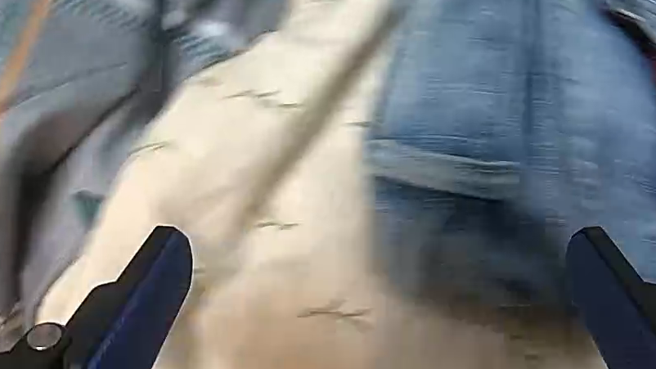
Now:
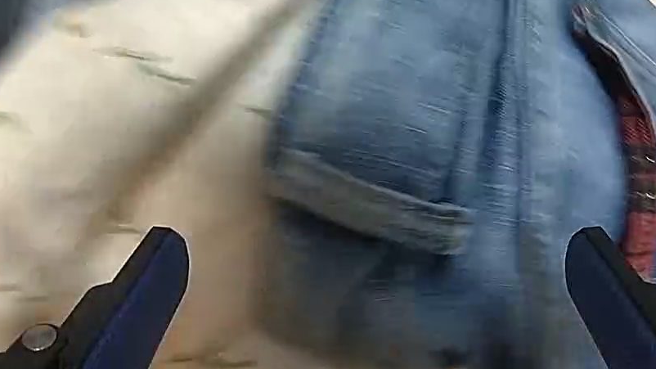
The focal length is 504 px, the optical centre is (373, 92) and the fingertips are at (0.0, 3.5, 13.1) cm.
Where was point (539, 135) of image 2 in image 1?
[572, 99]
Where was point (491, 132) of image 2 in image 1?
[529, 102]
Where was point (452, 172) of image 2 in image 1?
[501, 137]
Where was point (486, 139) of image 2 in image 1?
[526, 108]
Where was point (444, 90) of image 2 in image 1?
[486, 77]
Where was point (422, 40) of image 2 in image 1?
[461, 44]
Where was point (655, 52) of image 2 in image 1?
out of view
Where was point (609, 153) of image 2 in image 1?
[648, 105]
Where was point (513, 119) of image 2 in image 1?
[546, 90]
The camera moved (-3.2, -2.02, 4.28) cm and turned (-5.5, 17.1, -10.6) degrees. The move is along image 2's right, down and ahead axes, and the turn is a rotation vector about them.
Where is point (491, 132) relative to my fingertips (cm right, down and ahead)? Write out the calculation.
In image 1: (529, 102)
Lens distortion: small
Corrected for the turn = (529, 102) rotated by (5.5, -17.1, 10.6) degrees = (375, 68)
Parallax in x = 375 - 491 = -116 px
Pixels from centre = 375 - 373 = 2 px
Depth = (focal length × move right - pixels from centre × move ahead) / parallax = (504 × (-3.2) - 2 × 4.28) / (-116) = (-1612.8 - 8.56) / (-116) = -1621.36 / (-116) = 14.0 cm
Right of the camera = (x - centre x) × depth / focal length = (491 - 373) × 14.0 / 504 = 3.3 cm
Down from the camera = (y - centre y) × depth / focal length = (132 - 92) × 14.0 / 504 = 1.1 cm
From the fingertips = (right, down, depth) - fingertips = (3.3, 1.1, 14.0) - (0.0, 3.5, 13.1) = (3.3, -2.4, 0.9) cm
Between the fingers? no
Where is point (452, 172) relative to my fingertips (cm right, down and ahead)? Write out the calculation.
In image 1: (501, 137)
Lens distortion: small
Corrected for the turn = (501, 137) rotated by (5.5, -17.1, 10.6) degrees = (343, 96)
Parallax in x = 343 - 452 = -109 px
Pixels from centre = 343 - 373 = -30 px
Depth = (focal length × move right - pixels from centre × move ahead) / parallax = (504 × (-3.2) - (-30) × 4.28) / (-109) = (-1612.8 - (-128.4)) / (-109) = -1484.4 / (-109) = 13.6 cm
Right of the camera = (x - centre x) × depth / focal length = (452 - 373) × 13.6 / 504 = 2.1 cm
Down from the camera = (y - centre y) × depth / focal length = (172 - 92) × 13.6 / 504 = 2.2 cm
From the fingertips = (right, down, depth) - fingertips = (2.1, 2.2, 13.6) - (0.0, 3.5, 13.1) = (2.1, -1.3, 0.5) cm
Between the fingers? maybe
